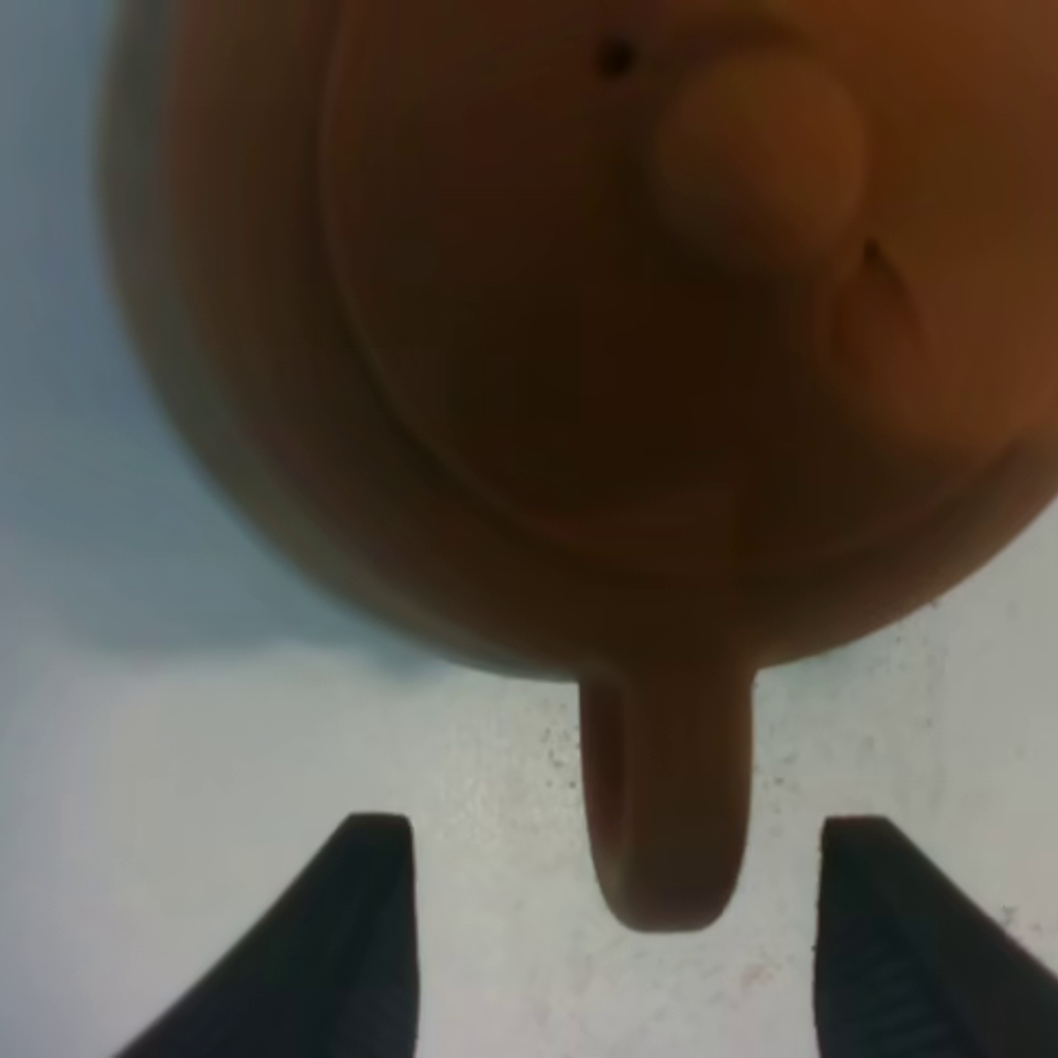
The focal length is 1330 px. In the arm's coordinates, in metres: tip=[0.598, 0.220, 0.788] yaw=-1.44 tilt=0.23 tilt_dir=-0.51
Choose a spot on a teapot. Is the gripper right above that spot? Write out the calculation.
Teapot: at (629, 333)
Where the gripper would land: (630, 863)
Gap right in the picture ≈ -0.005 m
Gap up in the picture ≈ 0.050 m
Picture right, in the arm's axes = (cos(yaw), sin(yaw)) = (cos(-1.44), sin(-1.44)) = (0.130, -0.991)
Picture up, in the arm's axes = (-sin(yaw), cos(yaw)) = (0.991, 0.130)
Move = gap right × picture right + gap up × picture up = -0.005 × (0.130, -0.991) + 0.050 × (0.991, 0.130) = (0.049, 0.011) m
Goal = tip + move = (0.598, 0.220) + (0.049, 0.011) = (0.647, 0.231) m
Length of the move = √(0.049² + 0.011²) = 0.050 m
Lined up (within 0.02 m)? 0.050 ≥ 0.02, so no
